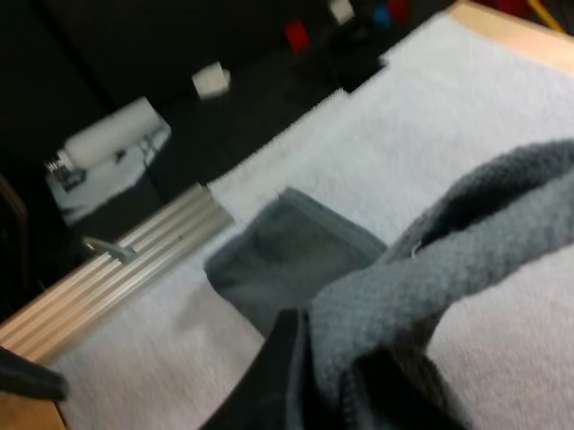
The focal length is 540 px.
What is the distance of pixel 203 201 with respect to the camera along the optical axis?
24.71 inches

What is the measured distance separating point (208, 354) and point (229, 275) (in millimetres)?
78

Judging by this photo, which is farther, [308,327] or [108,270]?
[108,270]

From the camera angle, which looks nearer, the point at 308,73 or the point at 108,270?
the point at 108,270

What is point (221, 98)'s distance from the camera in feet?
3.324

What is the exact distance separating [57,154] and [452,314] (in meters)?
0.797

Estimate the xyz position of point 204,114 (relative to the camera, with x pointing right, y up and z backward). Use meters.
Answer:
(-0.162, 0.200, -1.002)

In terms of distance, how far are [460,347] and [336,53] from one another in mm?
671

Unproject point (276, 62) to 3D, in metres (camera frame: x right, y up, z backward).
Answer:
(-0.031, 0.304, -1.031)

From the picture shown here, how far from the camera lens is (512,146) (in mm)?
577

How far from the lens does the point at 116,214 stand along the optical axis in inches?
35.77

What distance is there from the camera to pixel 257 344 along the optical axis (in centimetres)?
51.7

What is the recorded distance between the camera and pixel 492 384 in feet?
1.446

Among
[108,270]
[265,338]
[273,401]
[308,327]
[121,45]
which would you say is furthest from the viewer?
[121,45]

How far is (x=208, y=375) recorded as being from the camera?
0.514 meters

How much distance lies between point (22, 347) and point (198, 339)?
0.191m

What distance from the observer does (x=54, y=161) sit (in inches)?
39.49

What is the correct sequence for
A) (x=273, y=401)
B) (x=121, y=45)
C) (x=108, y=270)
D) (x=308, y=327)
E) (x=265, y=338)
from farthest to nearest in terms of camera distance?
(x=121, y=45)
(x=108, y=270)
(x=265, y=338)
(x=308, y=327)
(x=273, y=401)

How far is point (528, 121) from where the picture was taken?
0.590 m

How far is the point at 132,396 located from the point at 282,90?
2.032 ft

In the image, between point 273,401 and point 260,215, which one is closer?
point 273,401

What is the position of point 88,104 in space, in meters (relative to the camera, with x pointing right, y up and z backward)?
(-0.362, 0.211, -0.971)

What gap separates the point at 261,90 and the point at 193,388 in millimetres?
623
